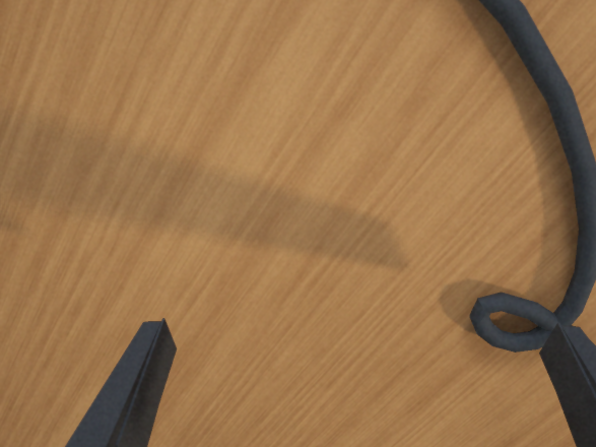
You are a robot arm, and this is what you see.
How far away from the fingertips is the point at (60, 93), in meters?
0.117

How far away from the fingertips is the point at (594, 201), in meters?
0.078

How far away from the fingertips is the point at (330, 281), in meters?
0.030

